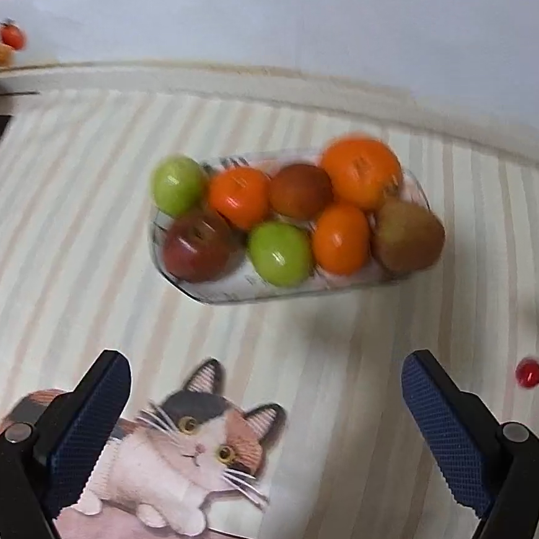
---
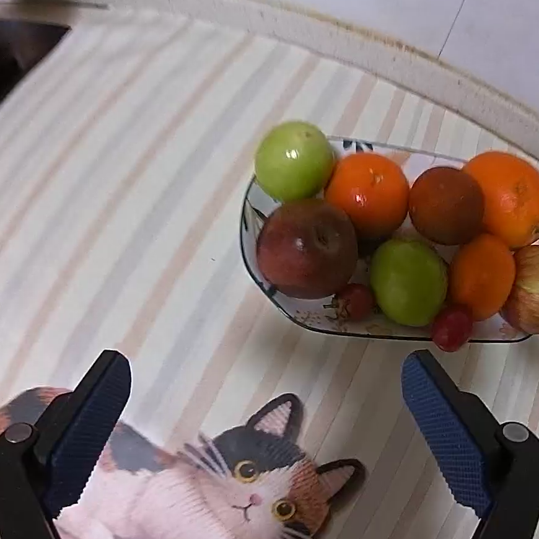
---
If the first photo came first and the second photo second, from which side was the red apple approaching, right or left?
left
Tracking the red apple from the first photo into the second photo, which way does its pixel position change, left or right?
right
